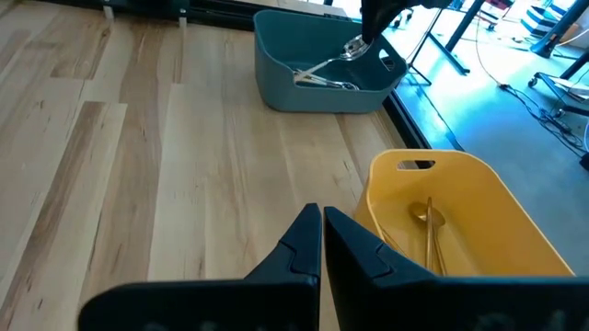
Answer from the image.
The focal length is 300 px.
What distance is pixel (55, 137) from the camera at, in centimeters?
29.6 centimeters
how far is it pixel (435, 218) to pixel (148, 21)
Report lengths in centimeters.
51.3 centimeters
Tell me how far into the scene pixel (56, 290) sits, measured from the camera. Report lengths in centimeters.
21.5 centimeters
